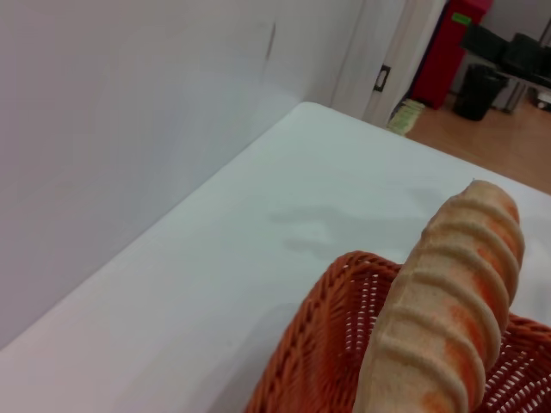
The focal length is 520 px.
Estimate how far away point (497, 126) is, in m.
2.675
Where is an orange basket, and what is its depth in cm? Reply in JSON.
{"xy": [312, 370], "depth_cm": 35.4}
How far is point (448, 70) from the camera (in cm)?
253.3
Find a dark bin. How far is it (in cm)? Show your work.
Pixel: (483, 83)
Endpoints: (462, 85), (492, 100)
Size in pixels = √((492 − 462)² + (100 − 85)²) = 34 px
Real size ≈ 16.2 cm
Depth = focal length × real size / size in pixels = 520 × 16.2 / 34 = 247.8 cm
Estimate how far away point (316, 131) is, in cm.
74.3
